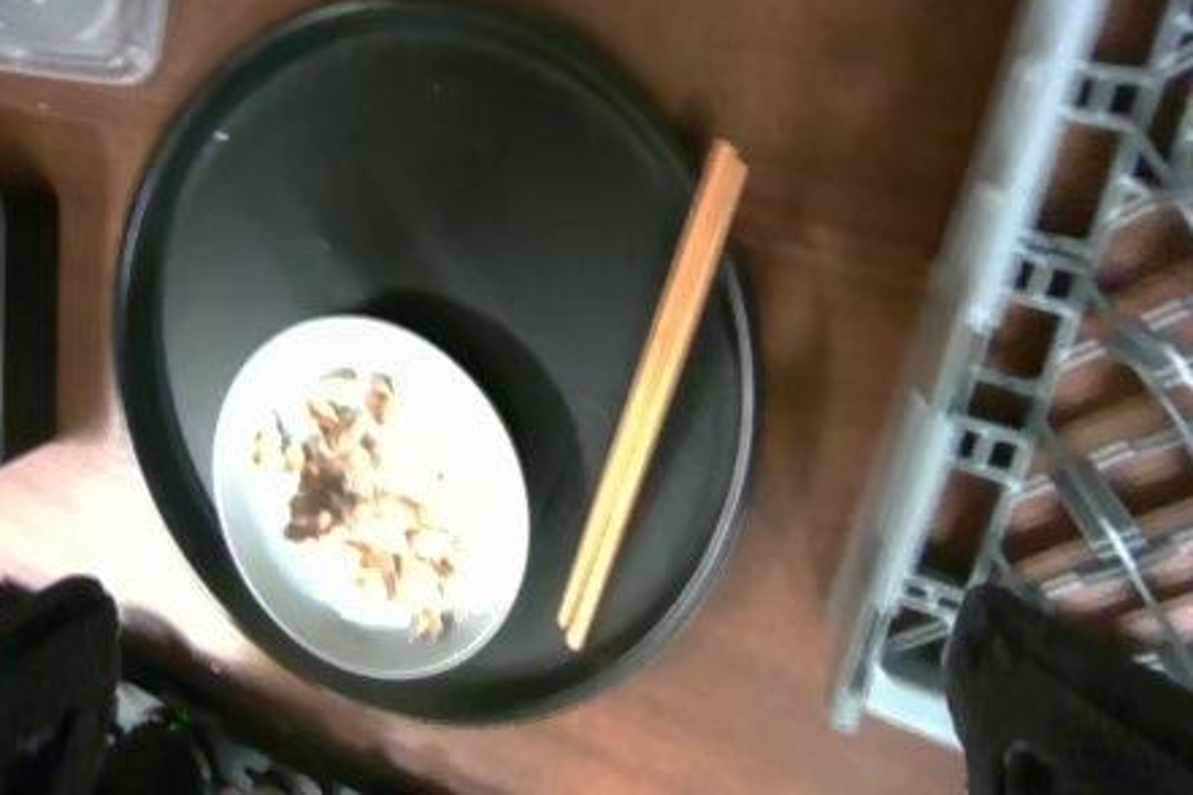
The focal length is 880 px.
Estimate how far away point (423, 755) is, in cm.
47.1
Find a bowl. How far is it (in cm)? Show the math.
Location: (334, 617)
Edges: (312, 319), (430, 673)
Span in the image = √((430 − 312)² + (673 − 319)²) = 373 px
Real span ≈ 18.7 cm
Distance from the camera = focal length × real span ÷ span in the image = 880 × 18.7 ÷ 373 = 44.1 cm
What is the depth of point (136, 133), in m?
0.505
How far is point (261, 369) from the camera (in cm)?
46.0
